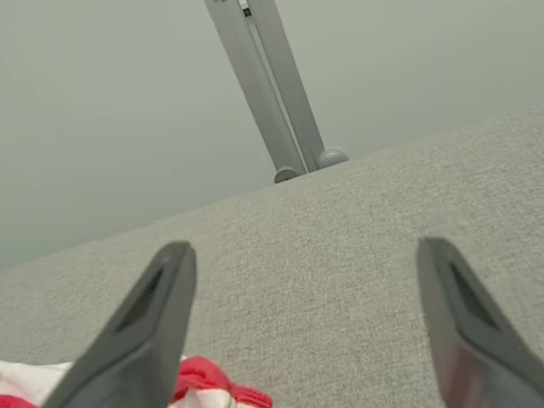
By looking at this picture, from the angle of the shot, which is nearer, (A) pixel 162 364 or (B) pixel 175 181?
(A) pixel 162 364

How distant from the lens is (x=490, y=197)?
332 mm

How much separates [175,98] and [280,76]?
136 mm

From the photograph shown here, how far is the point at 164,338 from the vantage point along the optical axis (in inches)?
3.43

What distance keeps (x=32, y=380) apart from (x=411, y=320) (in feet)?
0.634

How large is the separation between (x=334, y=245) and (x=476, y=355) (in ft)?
0.867

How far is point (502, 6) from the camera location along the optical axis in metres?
0.643

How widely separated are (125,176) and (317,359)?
1.845 ft

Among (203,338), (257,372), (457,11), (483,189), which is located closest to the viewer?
(257,372)

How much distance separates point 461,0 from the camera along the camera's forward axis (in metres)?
0.643

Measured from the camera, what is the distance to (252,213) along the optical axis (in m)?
0.427

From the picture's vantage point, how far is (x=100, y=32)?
67.4cm

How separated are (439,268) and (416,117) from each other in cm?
65.3

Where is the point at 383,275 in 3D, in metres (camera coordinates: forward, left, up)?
(0.304, -0.061, -0.040)

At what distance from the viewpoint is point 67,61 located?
2.277 feet

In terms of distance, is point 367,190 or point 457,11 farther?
point 457,11

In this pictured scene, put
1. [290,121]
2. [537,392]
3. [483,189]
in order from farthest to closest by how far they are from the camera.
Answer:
[290,121], [483,189], [537,392]

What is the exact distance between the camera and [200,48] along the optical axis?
68.1cm

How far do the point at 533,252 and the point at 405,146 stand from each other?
0.608ft

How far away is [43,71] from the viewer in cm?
70.1

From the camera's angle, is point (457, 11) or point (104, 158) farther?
point (104, 158)

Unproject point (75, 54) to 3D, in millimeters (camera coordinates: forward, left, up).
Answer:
(689, 240, 182)

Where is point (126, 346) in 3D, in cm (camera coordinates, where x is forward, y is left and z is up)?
(8.1, 2.1, -2.1)
